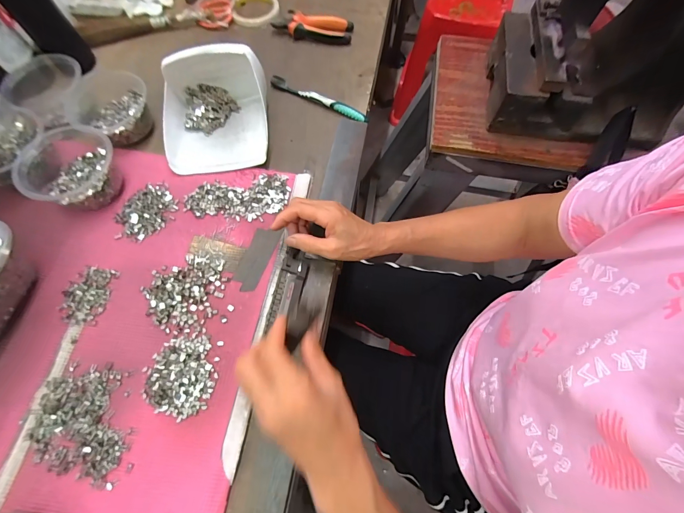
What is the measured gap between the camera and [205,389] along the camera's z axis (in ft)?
1.154

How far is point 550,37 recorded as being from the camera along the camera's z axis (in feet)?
1.710

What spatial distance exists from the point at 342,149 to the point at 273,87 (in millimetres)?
180

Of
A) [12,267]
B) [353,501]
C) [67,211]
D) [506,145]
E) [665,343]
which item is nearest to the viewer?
[665,343]

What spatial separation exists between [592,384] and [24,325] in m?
0.581

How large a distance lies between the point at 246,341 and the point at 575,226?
379mm

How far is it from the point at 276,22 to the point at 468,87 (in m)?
0.380

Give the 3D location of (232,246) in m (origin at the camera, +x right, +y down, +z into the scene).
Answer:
(-0.146, -0.013, 0.420)

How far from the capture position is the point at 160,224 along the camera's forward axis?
0.431 m

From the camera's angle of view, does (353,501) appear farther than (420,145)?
No

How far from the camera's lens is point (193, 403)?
34.6cm

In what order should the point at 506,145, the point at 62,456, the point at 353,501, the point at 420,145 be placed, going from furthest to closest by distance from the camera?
the point at 420,145, the point at 506,145, the point at 62,456, the point at 353,501

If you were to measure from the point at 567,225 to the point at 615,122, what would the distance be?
13.58 inches

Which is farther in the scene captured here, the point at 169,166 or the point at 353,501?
the point at 169,166

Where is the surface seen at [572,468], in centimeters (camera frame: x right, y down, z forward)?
(15.9, 14.6, 21.7)

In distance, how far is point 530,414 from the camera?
0.877 feet

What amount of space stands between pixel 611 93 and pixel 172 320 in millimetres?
714

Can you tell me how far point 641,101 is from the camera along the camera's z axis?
1.609ft

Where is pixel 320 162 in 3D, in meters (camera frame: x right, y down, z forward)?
(-0.033, -0.145, 0.484)

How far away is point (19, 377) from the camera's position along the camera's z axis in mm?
360

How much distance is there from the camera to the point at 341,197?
45.5 centimetres

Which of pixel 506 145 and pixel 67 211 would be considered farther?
pixel 506 145

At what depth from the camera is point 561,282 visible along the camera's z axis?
29.3 centimetres
